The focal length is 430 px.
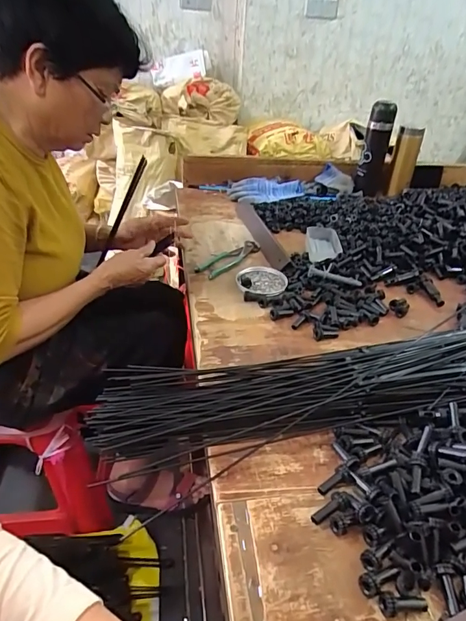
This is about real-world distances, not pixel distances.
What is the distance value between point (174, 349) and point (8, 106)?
1.567ft

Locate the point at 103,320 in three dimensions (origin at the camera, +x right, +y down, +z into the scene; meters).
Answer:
(-0.240, 0.019, 0.793)

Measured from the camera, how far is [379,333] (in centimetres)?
67.1

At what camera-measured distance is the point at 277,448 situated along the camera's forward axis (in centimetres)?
48.6

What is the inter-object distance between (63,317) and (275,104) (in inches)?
84.88

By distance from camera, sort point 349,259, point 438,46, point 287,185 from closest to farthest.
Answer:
point 349,259 → point 287,185 → point 438,46

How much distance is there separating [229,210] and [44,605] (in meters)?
0.864

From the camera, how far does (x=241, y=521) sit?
417mm

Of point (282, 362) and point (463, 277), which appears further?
point (463, 277)

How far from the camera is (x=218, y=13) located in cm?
239.6

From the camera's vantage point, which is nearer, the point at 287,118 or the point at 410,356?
the point at 410,356

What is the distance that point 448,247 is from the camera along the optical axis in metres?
0.846

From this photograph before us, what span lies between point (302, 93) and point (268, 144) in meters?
0.514

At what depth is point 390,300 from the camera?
0.741 meters

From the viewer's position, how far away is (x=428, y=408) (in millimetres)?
508

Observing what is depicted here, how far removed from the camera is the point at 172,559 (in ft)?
3.516

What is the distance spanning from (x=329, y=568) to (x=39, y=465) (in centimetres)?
74.4

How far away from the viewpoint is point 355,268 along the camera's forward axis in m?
0.797

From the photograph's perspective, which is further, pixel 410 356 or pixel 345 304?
pixel 345 304

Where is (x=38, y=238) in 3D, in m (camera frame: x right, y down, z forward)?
(-0.309, -0.115, 0.681)

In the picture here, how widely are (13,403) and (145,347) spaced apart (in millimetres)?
244

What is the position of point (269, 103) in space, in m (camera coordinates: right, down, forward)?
(0.210, -1.188, 2.455)

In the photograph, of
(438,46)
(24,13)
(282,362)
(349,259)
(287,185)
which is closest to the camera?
(282,362)
